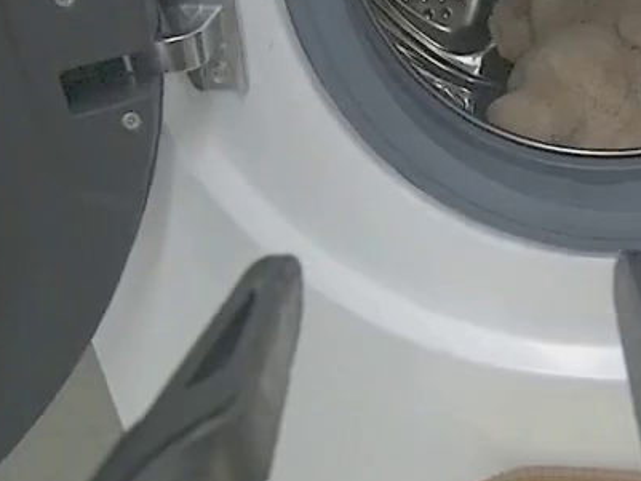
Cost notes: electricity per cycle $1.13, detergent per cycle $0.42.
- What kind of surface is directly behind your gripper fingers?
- A smooth white panel
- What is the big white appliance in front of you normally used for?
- Washing clothes
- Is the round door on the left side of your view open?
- Yes, it is open
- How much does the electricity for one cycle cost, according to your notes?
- $1.13
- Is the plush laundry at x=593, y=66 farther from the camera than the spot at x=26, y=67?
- yes
